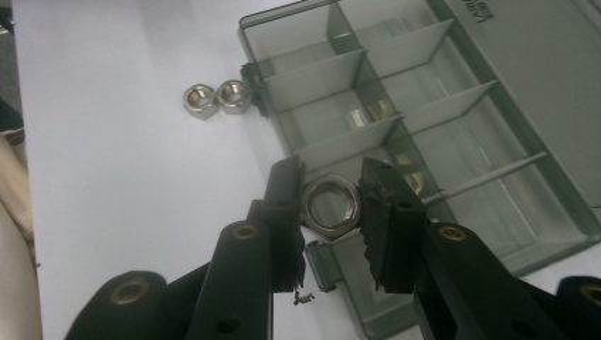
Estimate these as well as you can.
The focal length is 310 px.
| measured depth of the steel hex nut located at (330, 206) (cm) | 14.4 |
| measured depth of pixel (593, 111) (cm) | 21.4 |
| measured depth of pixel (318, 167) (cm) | 20.1 |
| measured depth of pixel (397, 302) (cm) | 17.7 |
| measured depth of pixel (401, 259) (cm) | 7.6 |
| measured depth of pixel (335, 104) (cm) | 21.8 |
